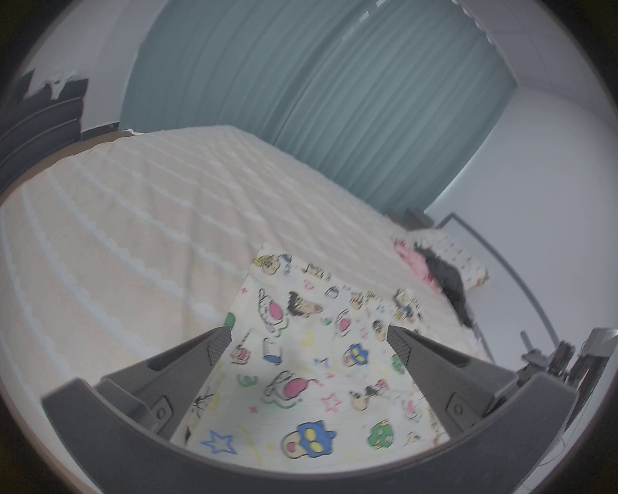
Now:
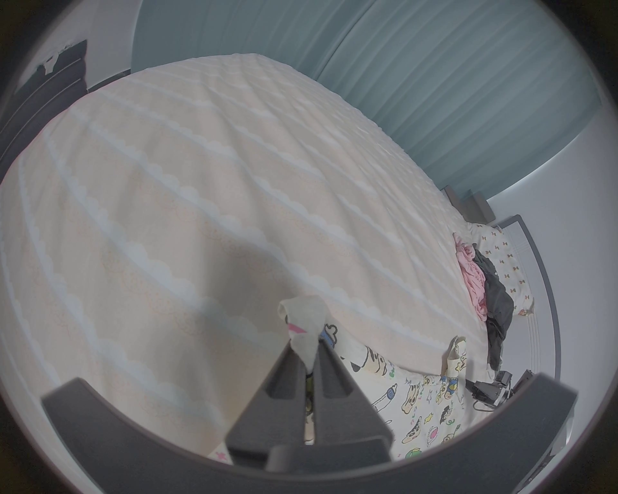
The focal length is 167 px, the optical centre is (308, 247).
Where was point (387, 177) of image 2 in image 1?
[327, 203]
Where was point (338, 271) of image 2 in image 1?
[300, 236]
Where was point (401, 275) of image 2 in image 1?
[340, 246]
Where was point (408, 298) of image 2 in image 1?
[347, 257]
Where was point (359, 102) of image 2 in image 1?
[307, 157]
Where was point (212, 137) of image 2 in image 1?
[229, 180]
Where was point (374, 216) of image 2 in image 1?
[318, 219]
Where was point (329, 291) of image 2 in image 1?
[297, 242]
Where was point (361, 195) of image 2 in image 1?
[309, 210]
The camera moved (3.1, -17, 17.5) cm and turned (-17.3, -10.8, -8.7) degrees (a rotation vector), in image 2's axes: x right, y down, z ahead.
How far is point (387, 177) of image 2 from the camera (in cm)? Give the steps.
In image 1: (327, 203)
Lens distortion: too large to triangulate
Estimated depth ≈ 41.1 cm
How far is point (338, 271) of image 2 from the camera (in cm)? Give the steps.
In image 1: (300, 236)
Lens distortion: small
Corrected for the turn = (300, 236) rotated by (17.3, 10.8, 8.7) degrees = (338, 184)
Shift in y = 184 - 271 = -87 px
Pixels from centre = 184 - 247 = -63 px
Depth = (focal length * move down - pixels from centre * move ahead) / shift = (167 * (-17) - (-63) * 17.5) / (-87) = (-2839 - (-1102.5)) / (-87) = -1736.5 / (-87) = 20.0 cm
